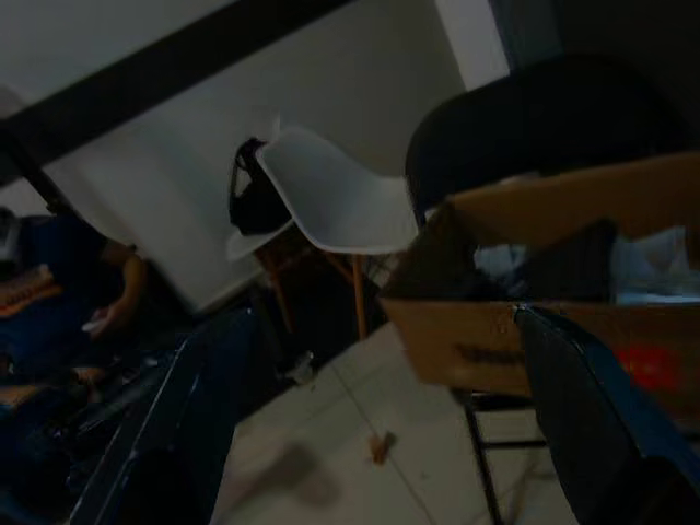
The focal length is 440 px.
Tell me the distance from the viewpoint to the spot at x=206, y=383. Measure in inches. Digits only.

3.2

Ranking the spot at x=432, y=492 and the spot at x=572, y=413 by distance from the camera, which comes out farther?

spot at x=432, y=492

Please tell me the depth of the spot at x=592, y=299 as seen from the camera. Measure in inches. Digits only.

18.5

